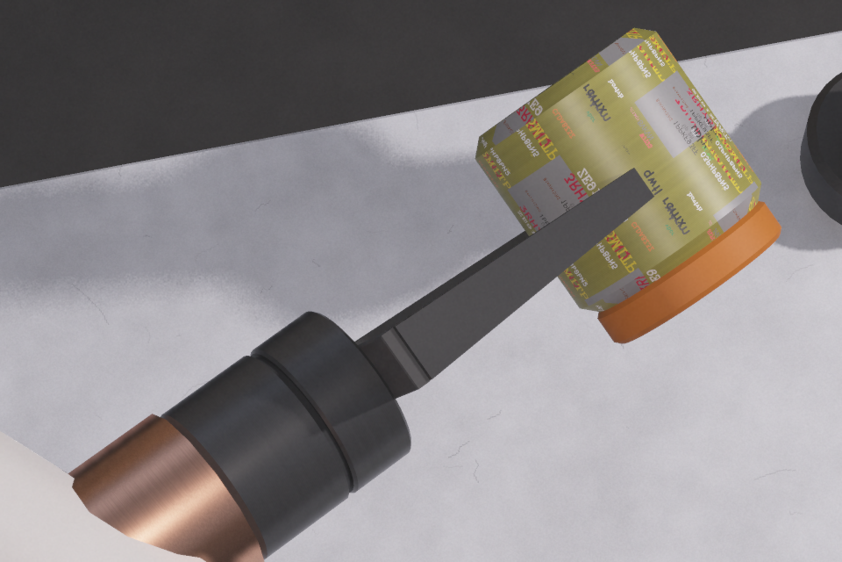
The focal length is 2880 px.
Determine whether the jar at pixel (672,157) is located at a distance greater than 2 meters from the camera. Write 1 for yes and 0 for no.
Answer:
0
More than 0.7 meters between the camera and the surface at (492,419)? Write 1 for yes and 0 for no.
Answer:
1
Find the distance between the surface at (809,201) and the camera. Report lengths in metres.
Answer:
1.34 meters
